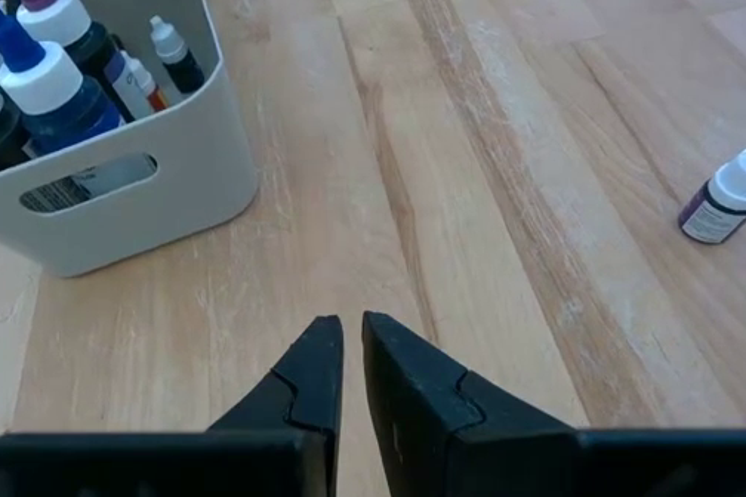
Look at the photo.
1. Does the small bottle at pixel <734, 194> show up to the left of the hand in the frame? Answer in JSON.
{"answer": false}
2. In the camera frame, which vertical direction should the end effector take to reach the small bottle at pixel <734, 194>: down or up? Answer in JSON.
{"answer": "up"}
